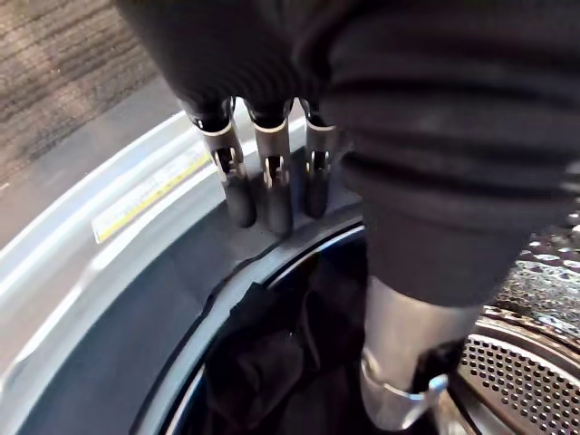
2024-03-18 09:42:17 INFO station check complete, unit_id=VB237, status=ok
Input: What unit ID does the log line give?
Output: The log line gives the unit ID as VB237.
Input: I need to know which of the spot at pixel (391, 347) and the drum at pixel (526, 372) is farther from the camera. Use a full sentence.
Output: Comparing the drum at pixel (526, 372) and the spot at pixel (391, 347), the more distant object is the drum at pixel (526, 372).
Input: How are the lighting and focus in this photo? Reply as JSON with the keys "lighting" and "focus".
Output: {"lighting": "bright on the rim, dark inside the opening", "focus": "somewhat soft"}
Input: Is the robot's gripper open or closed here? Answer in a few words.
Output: Open, fingers spread apart
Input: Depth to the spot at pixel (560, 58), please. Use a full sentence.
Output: By my estimate, the spot at pixel (560, 58) is 3.6 cm from the camera.
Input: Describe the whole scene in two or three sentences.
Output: A robot hand with a black covering and metal-jointed fingers reaches into the round opening of what looks like a washing machine or dryer. Dark fabric lies inside, next to a perforated metal surface. A pale rim with a white and yellow label curves around the opening, and a brownish textured surface shows at the upper left.
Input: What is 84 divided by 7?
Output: 12
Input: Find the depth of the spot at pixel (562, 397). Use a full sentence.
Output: From where the picture was taken, the spot at pixel (562, 397) is about 38.0 cm away.
